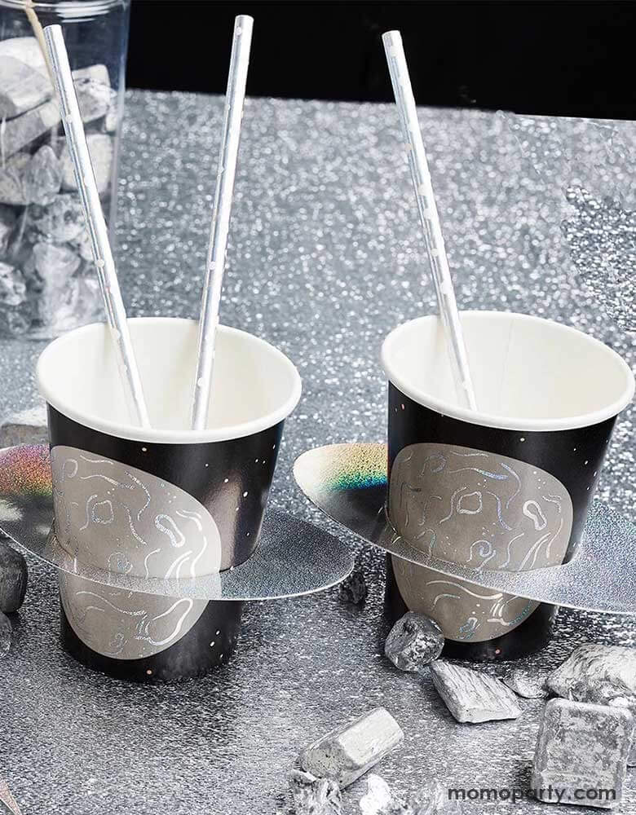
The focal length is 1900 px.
Input: Would you mind estimating how wide the planet party cup @ 159,486 is? In cm, please.
Output: 6.7
Input: Would you mind estimating how wide the silver painted rock @ 581,754 is? In cm, please.
Output: 2.8
Input: What is the longest measurement of the paper cup rim @ 161,432? In cm, please.
Output: 7.9
Input: Say the depth of the silver painted rock @ 581,754. In cm, please.
Output: 57.2
